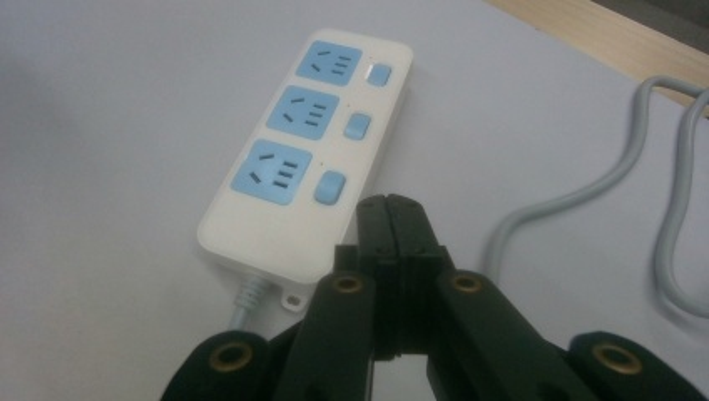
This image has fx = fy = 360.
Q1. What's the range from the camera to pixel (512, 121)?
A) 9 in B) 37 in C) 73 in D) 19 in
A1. A)

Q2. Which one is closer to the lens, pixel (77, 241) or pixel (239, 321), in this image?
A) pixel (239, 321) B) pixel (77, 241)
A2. A)

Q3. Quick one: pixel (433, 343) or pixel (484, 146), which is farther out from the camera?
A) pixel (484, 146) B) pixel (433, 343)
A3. A)

